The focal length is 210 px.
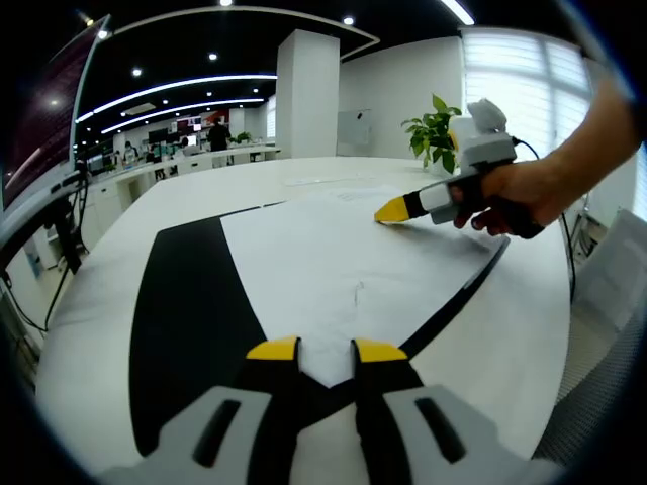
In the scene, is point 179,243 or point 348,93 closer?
point 179,243

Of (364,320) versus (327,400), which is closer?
(327,400)

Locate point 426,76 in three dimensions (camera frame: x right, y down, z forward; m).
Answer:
(1.362, -2.239, 1.973)

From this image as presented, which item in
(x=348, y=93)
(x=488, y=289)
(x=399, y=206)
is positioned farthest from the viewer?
(x=348, y=93)

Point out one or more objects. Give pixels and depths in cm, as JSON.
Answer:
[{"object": "potted plant", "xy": [436, 131], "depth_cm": 72.0}]

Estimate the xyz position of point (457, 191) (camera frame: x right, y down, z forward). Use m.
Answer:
(0.128, -0.049, 0.173)

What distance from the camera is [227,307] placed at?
14.5 cm

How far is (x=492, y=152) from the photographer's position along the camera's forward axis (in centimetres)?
14.6

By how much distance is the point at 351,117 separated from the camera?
314.4 centimetres

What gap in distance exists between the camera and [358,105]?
3.16 meters

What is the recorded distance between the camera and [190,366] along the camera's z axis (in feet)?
0.31

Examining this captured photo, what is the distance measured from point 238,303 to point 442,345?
0.15m

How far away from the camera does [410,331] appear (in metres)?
0.12

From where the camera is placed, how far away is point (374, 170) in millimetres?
769

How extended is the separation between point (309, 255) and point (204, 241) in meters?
0.14

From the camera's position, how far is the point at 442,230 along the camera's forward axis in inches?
9.95

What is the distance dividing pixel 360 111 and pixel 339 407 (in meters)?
3.65

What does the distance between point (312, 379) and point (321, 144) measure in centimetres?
310.8
